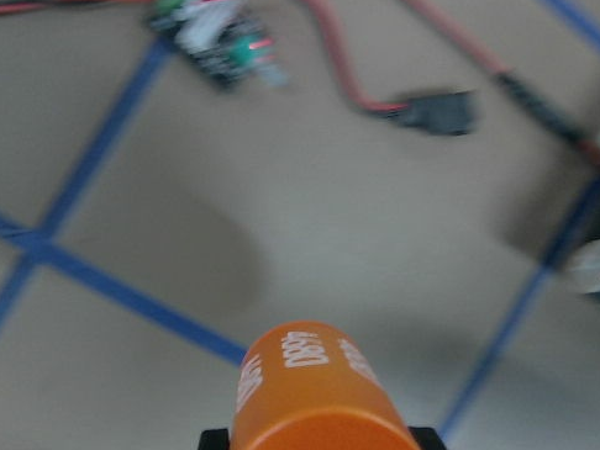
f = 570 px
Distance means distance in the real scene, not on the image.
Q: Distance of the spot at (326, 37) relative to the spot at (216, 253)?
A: 11.9 centimetres
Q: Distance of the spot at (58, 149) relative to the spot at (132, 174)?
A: 3.4 centimetres
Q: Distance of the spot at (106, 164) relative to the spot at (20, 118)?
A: 4.2 centimetres
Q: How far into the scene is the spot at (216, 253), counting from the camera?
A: 28.0 centimetres
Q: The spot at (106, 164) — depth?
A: 26.3 centimetres
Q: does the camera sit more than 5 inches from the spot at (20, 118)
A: yes
